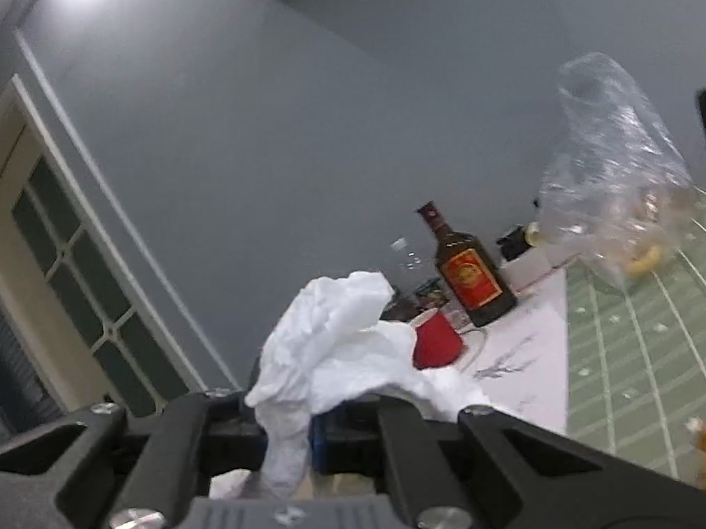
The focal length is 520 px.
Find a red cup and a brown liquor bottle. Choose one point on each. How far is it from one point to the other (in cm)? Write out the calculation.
Red cup: pixel (438, 343), depth ≈ 83.9 cm
Brown liquor bottle: pixel (469, 266), depth ≈ 89.2 cm
Gap in the image plane ≈ 14.5 cm
Depth gap = 89.2 − 83.9 = 5.3 cm
Total distance = √(gap in the image plane² + depth gap²) = √(14.5² + 5.3²) = 15.4 cm
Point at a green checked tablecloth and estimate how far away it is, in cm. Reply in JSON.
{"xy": [686, 336], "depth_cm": 38.7}
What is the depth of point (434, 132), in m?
1.039
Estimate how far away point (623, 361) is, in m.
0.444
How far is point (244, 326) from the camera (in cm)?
136.9
